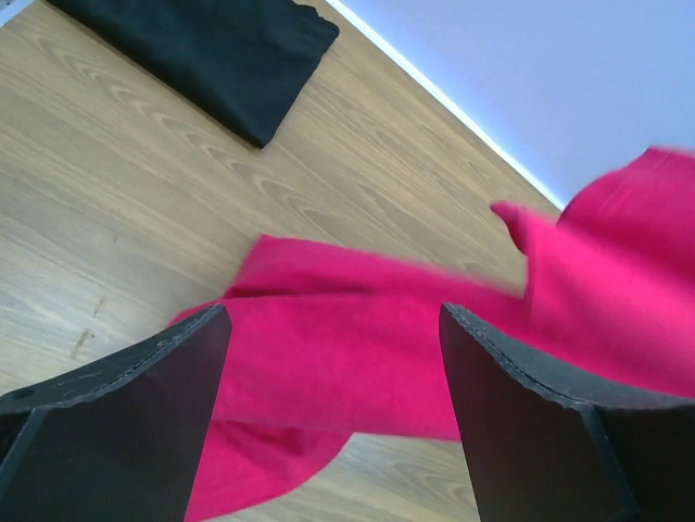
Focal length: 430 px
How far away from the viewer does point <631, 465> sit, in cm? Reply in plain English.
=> Looking through the camera, point <631, 465> is about 5.4 cm away.
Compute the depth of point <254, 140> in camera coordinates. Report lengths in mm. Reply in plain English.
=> Looking through the camera, point <254, 140> is about 447 mm away.
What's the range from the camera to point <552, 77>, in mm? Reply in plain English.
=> Measured from the camera, point <552, 77> is 594 mm away.
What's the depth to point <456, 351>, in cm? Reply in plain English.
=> From where the picture was taken, point <456, 351> is about 12.7 cm away.
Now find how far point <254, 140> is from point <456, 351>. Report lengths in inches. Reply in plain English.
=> The distance from point <456, 351> to point <254, 140> is 15.0 in.
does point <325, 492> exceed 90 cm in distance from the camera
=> Nope
